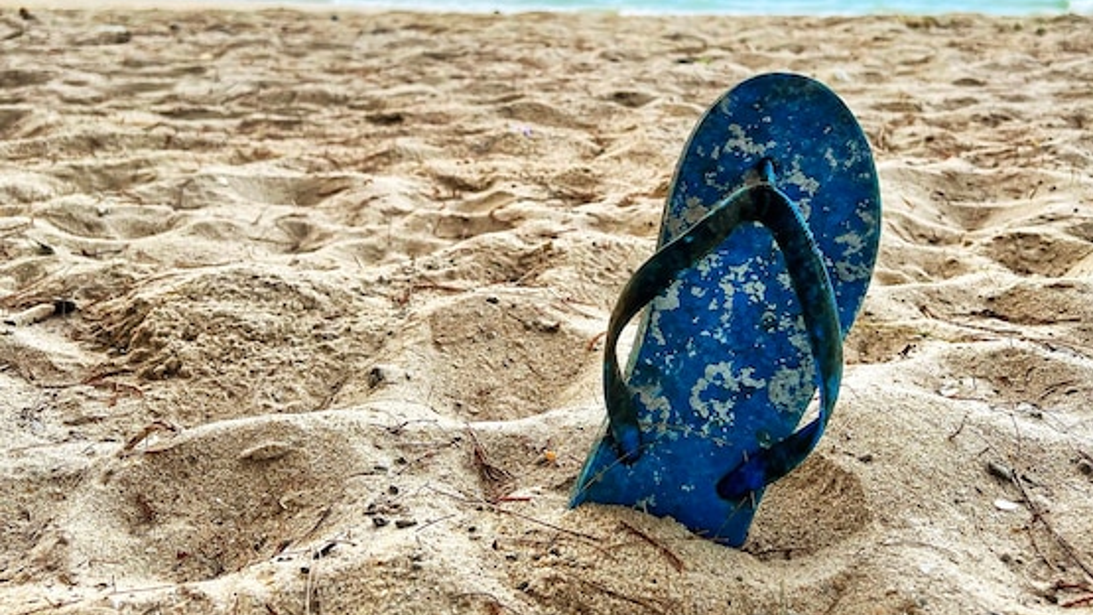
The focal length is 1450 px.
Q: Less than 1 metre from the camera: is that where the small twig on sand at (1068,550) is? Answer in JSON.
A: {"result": true}
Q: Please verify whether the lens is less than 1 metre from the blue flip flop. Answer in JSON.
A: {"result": true}
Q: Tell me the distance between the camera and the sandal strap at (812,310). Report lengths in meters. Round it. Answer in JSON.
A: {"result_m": 0.54}
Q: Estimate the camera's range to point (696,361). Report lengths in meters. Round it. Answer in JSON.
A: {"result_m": 0.62}
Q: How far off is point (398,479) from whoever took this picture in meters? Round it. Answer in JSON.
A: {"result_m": 0.65}
